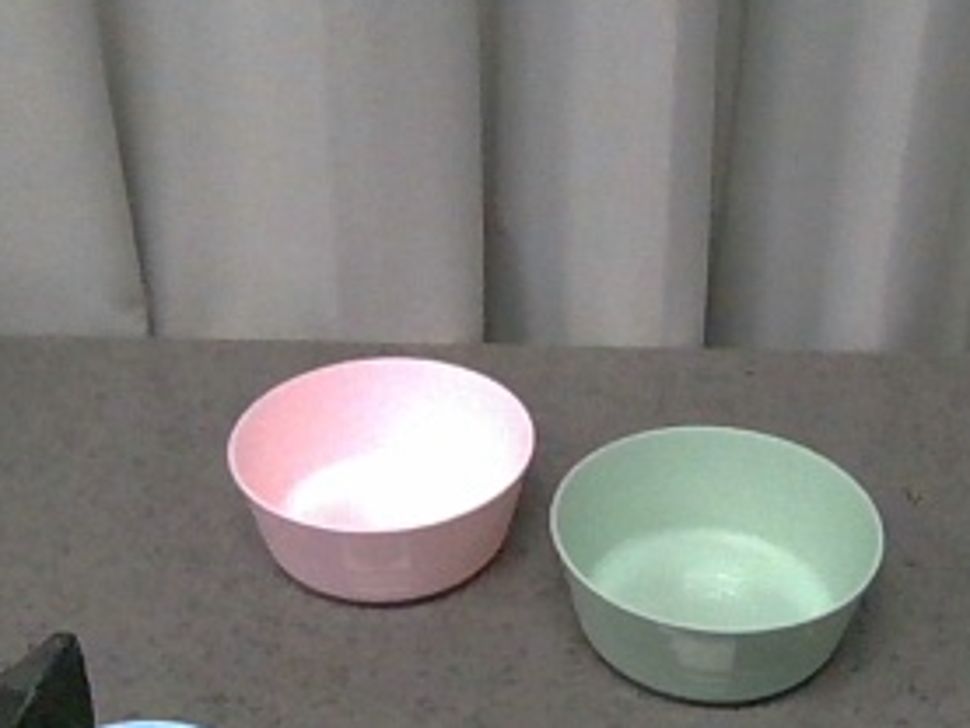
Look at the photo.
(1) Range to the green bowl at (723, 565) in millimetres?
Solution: I'd estimate 548 mm.
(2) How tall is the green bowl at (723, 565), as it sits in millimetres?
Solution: I'd say 43 mm.
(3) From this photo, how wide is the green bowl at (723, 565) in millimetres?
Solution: Around 113 mm, I'd say.
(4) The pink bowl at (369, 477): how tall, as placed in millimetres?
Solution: Its top is 45 mm up.
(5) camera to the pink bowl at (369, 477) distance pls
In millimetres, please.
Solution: It's roughly 599 mm from the lens.
